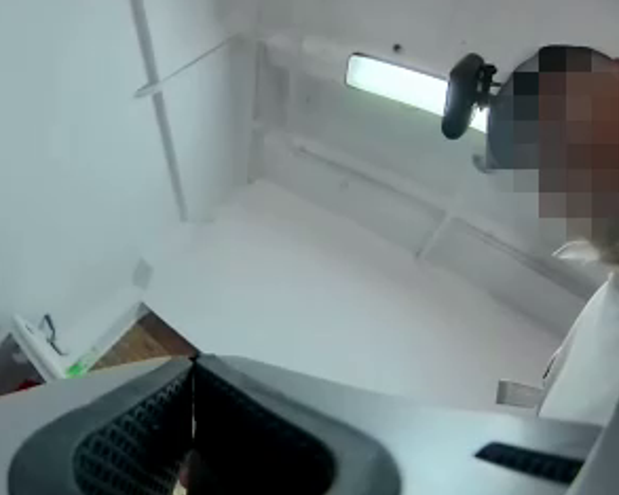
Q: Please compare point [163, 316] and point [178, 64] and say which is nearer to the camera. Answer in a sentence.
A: Point [178, 64] is closest.
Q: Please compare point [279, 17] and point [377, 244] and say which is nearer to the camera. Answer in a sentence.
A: Point [279, 17] is closest.
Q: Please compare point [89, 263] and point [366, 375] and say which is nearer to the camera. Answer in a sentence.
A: Point [89, 263] is closest.
